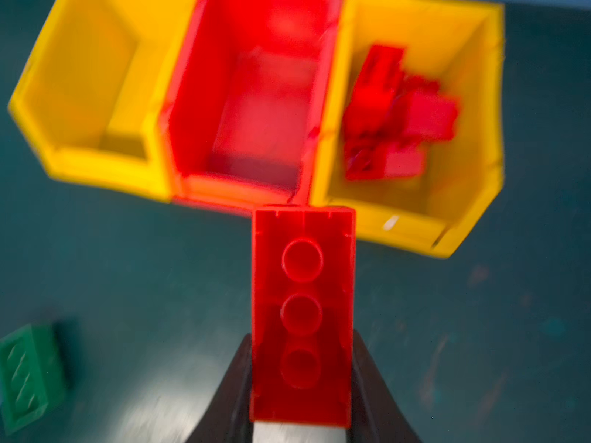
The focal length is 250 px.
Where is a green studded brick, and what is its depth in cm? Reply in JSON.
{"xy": [26, 354], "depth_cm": 20.7}
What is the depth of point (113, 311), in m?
0.232
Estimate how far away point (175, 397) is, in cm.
21.6
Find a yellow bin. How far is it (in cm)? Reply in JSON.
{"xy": [452, 51], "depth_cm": 21.8}
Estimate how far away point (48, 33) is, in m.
0.198
